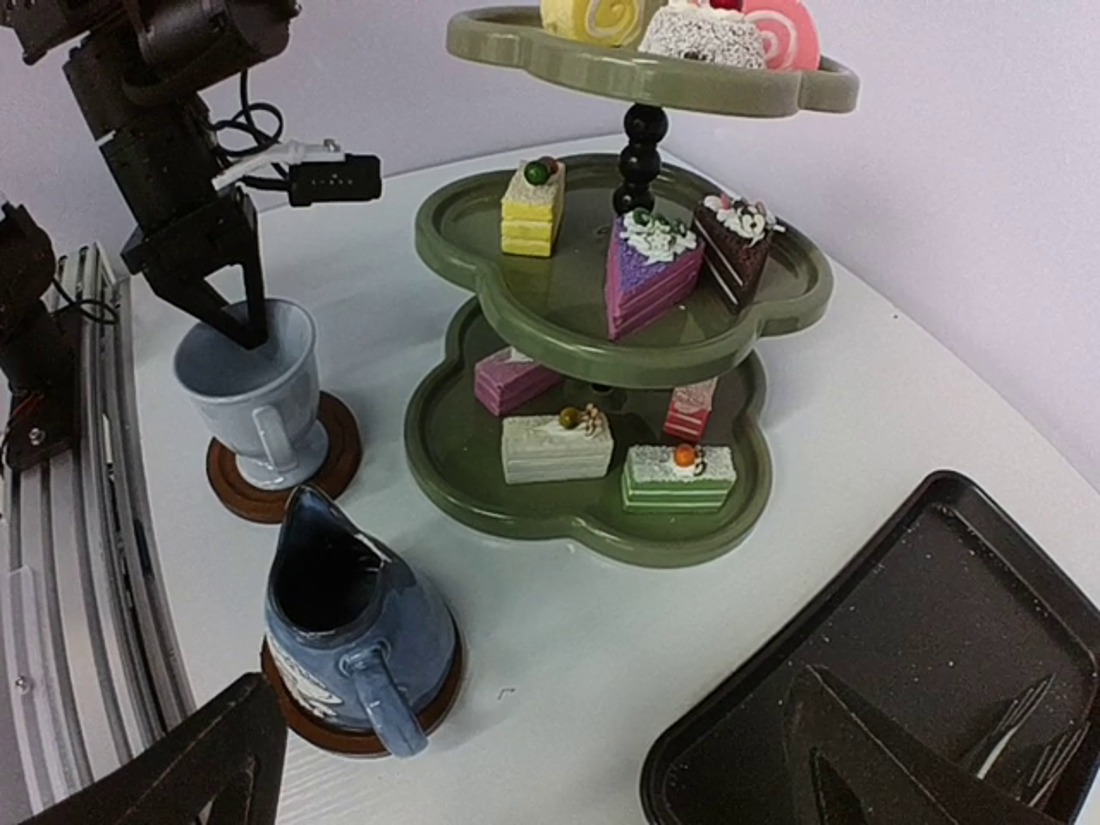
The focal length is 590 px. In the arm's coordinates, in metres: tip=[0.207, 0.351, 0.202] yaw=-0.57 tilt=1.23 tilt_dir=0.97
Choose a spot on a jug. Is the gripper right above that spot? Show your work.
Jug: pixel (365, 643)
Spot straight below the gripper: (509, 817)
Gap right in the picture ≈ -0.058 m
Gap up in the picture ≈ 0.058 m
Picture right, in the arm's axes = (cos(yaw), sin(yaw)) = (cos(-0.57), sin(-0.57)) = (0.842, -0.540)
Picture up, in the arm's axes = (-sin(yaw), cos(yaw)) = (0.540, 0.842)
Move = gap right × picture right + gap up × picture up = -0.058 × (0.842, -0.540) + 0.058 × (0.540, 0.842) = (-0.018, 0.080) m
Target = tip + move = (0.207, 0.351) + (-0.018, 0.080) = (0.189, 0.431) m
Length of the move = √((-0.018)² + 0.080²) = 0.082 m
Lined up (within 0.02 m)? 0.082 ≥ 0.02, so no
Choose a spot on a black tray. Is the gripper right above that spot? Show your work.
Black tray: pixel (949, 614)
Spot straight below the gripper: (509, 817)
Gap right in the picture ≈ 0.293 m
Gap up in the picture ≈ 0.090 m
Picture right, in the arm's axes = (cos(yaw), sin(yaw)) = (cos(-0.57), sin(-0.57)) = (0.842, -0.540)
Picture up, in the arm's axes = (-sin(yaw), cos(yaw)) = (0.540, 0.842)
Move = gap right × picture right + gap up × picture up = 0.293 × (0.842, -0.540) + 0.090 × (0.540, 0.842) = (0.295, -0.082) m
Target = tip + move = (0.207, 0.351) + (0.295, -0.082) = (0.502, 0.269) m
Length of the move = √(0.295² + (-0.082)²) = 0.306 m
Lined up (within 0.02 m)? 0.306 ≥ 0.02, so no
